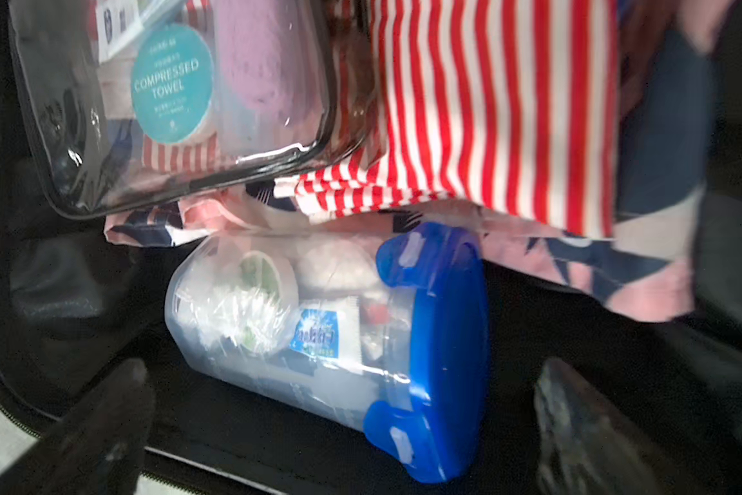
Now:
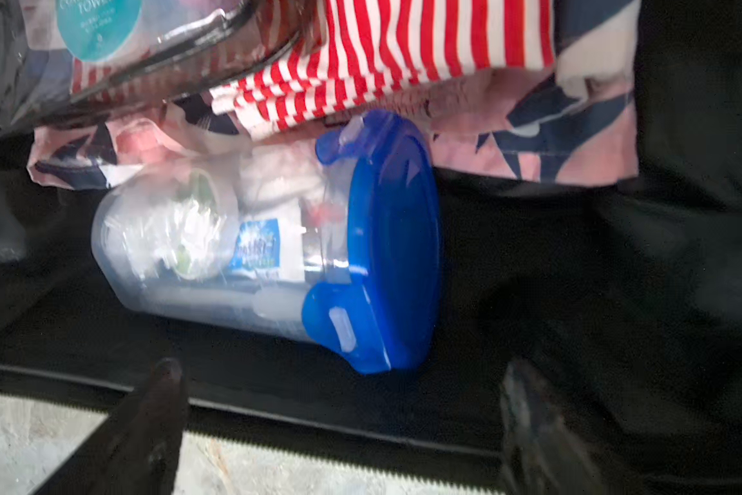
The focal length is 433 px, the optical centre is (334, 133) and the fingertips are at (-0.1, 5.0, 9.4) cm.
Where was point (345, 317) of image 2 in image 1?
[405, 437]
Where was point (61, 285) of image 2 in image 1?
[133, 339]
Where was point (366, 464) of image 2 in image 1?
out of view
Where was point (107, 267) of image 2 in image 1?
[176, 332]
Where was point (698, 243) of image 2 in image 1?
out of view
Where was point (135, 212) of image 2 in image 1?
[205, 290]
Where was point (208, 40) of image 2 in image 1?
[280, 168]
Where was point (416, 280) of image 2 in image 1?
[467, 388]
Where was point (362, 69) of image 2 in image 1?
[420, 186]
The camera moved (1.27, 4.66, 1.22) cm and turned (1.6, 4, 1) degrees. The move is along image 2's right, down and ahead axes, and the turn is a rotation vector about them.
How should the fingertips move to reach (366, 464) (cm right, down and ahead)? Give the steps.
In image 1: out of view, so can't triangulate
Depth by eye ≈ 12.9 cm
Right of the camera ≈ 1.0 cm
Down from the camera ≈ 9.2 cm
From the fingertips = (right, down, depth) − fingertips = (1.0, 9.2, 12.9) − (-0.1, 5.0, 9.4) = (1.1, 4.2, 3.5) cm
Between the fingers? no
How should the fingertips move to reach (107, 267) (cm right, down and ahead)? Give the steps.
In image 1: (176, 332)
Lens distortion: small
Corrected for the turn = (176, 332) rotated by (-1.6, -4, -1) degrees = (142, 356)
Parallax in y = 356 − 267 = 89 px
Pixels from centre = 356 − 133 = 223 px
Depth = (focal length × move down − pixels from centre × move ahead) ÷ parallax = (433 × 4.66 − 223 × 1.22) ÷ 89 = (2017.78 − 272.06) ÷ 89 = 1745.72 ÷ 89 = 19.6 cm
Right of the camera ≈ -10.2 cm
Down from the camera ≈ 5.6 cm
From the fingertips = (right, down, depth) − fingertips = (-10.2, 5.6, 19.6) − (-0.1, 5.0, 9.4) = (-10.1, 0.6, 10.2) cm
Between the fingers? no
